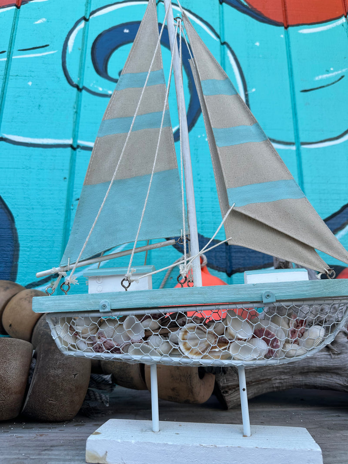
(1) From where this photo was taken, how far away is the seashell at column 248, row 350?
Solution: 50.2 centimeters
(2) how far apart the white wooden block at column 116, row 278 and the seashell at column 248, row 350
Solution: 15.7 centimeters
(3) I'm wondering how far the point at column 113, row 146 is from the white rope at column 113, row 176.
Solution: 5.8 centimeters
(4) Estimate how far the point at column 67, row 328 lies from the point at column 177, row 231 in the physical scene.
Solution: 16.0 centimeters
(5) How far is the white rope at column 113, row 176 from where the picture was taken?
Solution: 57.1 centimeters
(6) Where along the depth axis is the white wooden block at column 116, row 278, counting from the camera?
Solution: 54.8 centimeters
